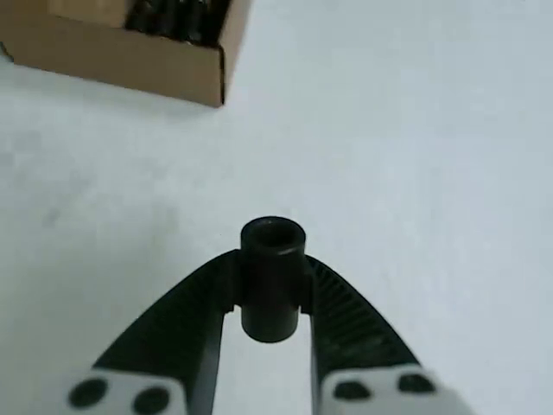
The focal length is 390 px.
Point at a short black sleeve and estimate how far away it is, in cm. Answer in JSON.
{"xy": [271, 277], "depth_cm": 11.9}
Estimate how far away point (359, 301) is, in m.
0.107
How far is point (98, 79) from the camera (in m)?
0.268
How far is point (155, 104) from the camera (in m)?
0.275
